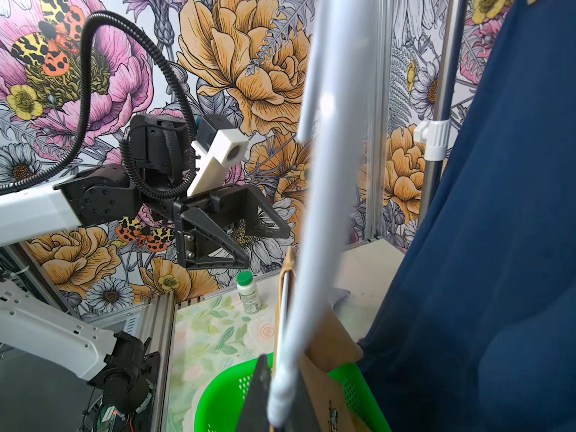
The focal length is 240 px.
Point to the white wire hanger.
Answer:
[324,187]

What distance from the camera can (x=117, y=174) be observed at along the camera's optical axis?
0.30 metres

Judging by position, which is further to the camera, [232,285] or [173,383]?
[232,285]

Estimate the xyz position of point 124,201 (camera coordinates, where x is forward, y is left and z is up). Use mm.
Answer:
(295, 208, 16)

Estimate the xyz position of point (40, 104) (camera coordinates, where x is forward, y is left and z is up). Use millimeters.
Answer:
(490, 523, 219)

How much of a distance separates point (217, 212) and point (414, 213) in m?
0.61

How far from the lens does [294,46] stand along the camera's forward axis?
0.61m

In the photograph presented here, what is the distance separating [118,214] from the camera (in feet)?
0.97

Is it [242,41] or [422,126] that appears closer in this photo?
[422,126]

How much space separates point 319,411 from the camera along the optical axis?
0.690 ft

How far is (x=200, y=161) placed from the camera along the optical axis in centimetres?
27.3

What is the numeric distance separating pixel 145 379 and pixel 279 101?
2.197 feet

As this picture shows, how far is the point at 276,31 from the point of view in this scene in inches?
22.93

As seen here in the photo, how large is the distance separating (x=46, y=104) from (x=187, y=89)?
0.950ft

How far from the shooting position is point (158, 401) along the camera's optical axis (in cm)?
46.3

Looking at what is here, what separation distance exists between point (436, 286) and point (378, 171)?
0.50m

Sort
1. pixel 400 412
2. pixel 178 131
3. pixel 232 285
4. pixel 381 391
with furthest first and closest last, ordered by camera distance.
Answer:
1. pixel 232 285
2. pixel 381 391
3. pixel 400 412
4. pixel 178 131

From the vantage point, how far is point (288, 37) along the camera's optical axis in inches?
23.43
